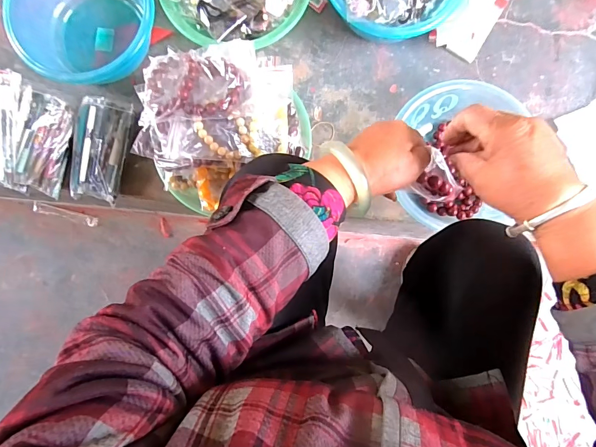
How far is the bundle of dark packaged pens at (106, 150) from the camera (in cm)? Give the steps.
Edges: (109, 97), (90, 197)
Real span: about 16.4 cm
Span in the image = sqrt((109 - 90)^2 + (197 - 97)^2) = 102 px
Focal length: about 360 px
Depth = focal length * real span / span in the image = 360 * 16.4 / 102 = 57.9 cm
